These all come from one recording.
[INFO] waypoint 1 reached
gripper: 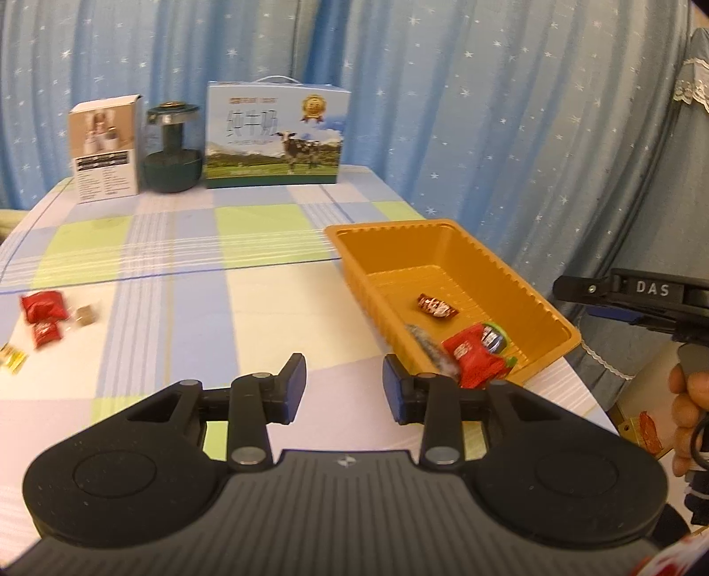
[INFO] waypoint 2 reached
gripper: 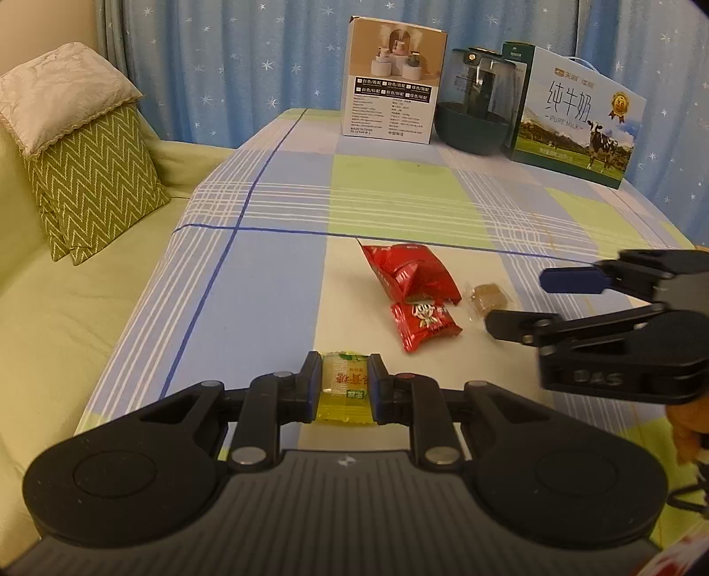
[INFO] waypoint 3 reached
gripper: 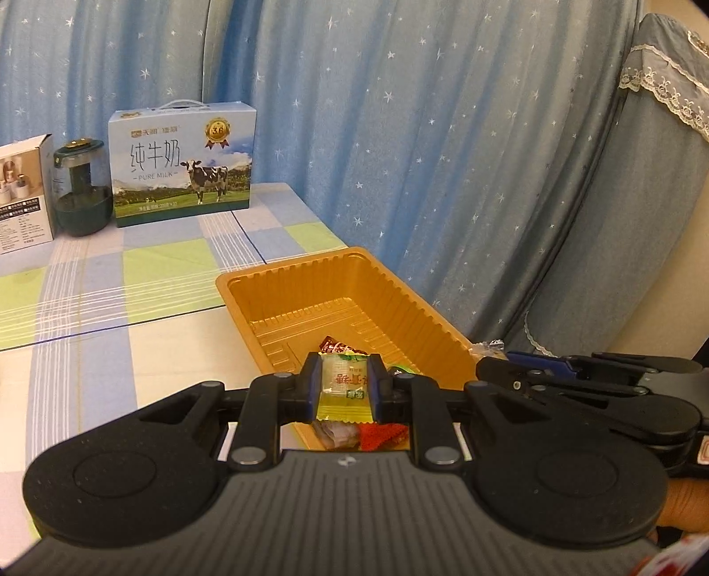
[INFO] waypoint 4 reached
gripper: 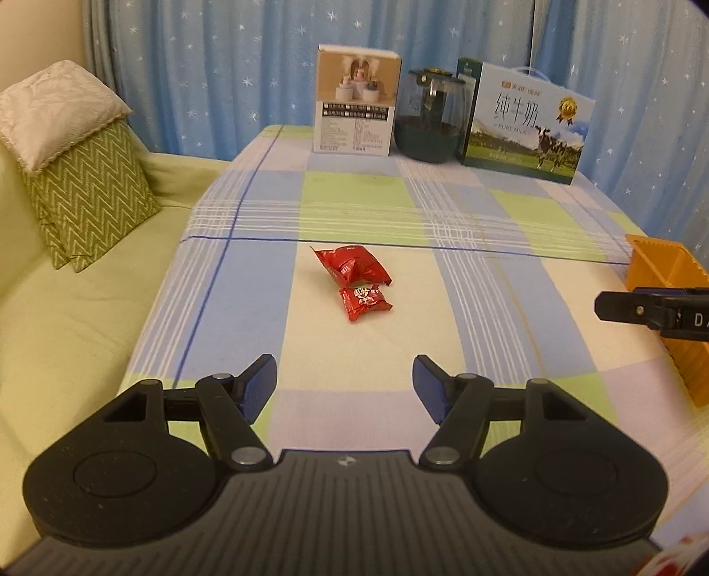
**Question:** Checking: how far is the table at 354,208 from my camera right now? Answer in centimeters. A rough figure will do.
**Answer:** Its depth is about 41 cm.

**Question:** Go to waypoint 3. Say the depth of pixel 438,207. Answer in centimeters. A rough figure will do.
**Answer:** 106 cm.

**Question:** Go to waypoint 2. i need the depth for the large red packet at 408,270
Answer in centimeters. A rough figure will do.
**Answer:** About 19 cm from the camera.

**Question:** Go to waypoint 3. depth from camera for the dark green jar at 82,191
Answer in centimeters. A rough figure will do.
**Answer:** The dark green jar at 82,191 sits about 44 cm away.

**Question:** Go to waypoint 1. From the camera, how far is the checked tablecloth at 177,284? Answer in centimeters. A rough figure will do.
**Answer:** Roughly 37 cm from the viewpoint.

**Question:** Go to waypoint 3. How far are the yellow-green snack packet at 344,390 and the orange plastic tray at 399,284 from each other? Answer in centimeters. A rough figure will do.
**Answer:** About 30 cm apart.

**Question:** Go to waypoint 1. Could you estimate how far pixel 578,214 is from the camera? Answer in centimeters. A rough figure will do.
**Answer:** The depth is 91 cm.

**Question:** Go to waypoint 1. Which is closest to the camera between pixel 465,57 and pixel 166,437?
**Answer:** I'd say pixel 166,437.

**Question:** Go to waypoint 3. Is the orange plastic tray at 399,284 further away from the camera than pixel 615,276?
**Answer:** No

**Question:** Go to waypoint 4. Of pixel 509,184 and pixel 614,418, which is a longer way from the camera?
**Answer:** It's pixel 509,184.

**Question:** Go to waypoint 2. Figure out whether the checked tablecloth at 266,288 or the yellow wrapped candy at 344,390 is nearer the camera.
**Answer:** The yellow wrapped candy is the nearer one.

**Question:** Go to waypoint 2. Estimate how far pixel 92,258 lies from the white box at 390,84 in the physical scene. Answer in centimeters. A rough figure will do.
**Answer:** 85 cm or so.

